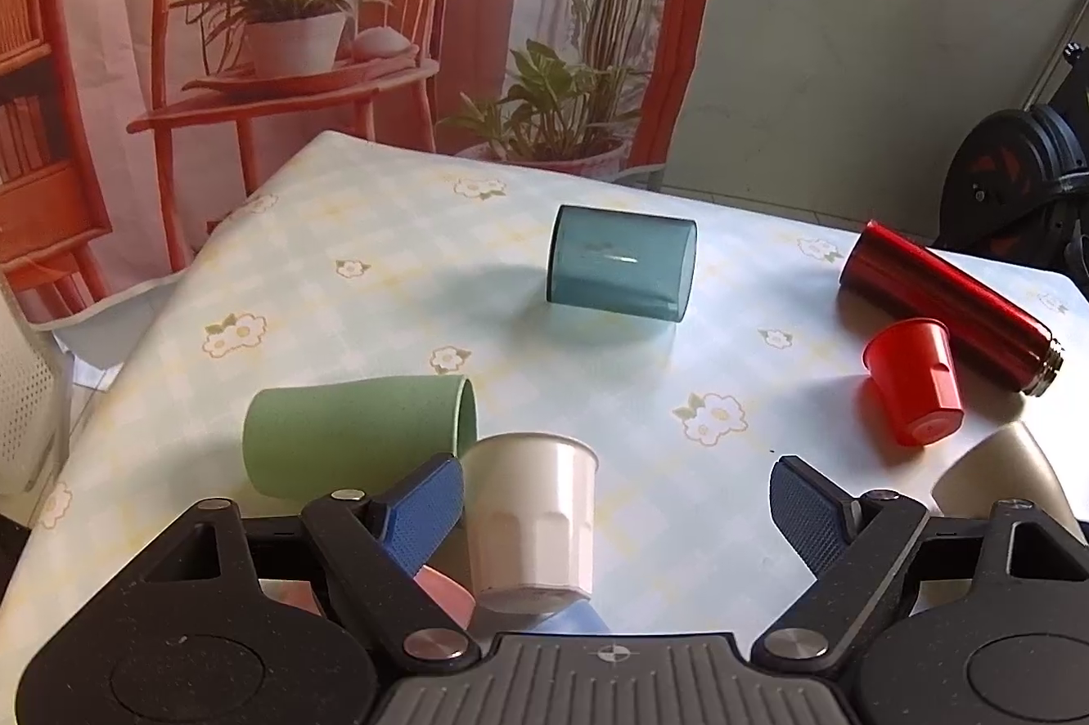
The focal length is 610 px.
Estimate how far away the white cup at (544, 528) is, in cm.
25.5
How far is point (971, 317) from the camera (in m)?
0.417
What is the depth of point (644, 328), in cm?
40.9
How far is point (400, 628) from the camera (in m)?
0.063
